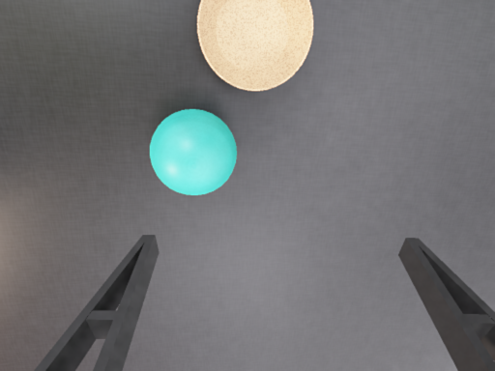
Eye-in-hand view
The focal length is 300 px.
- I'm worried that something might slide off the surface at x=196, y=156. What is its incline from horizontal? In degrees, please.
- Roughly 12°
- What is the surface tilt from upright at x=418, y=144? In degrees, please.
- Roughly 90°
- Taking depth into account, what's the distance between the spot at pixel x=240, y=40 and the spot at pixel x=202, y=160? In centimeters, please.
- Roughly 10.5 cm
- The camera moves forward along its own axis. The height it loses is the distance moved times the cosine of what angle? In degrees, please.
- Roughly 24°
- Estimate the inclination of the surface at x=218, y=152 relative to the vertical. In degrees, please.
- Roughly 54°
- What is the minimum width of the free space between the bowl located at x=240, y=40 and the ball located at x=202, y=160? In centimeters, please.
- Roughly 2.6 cm
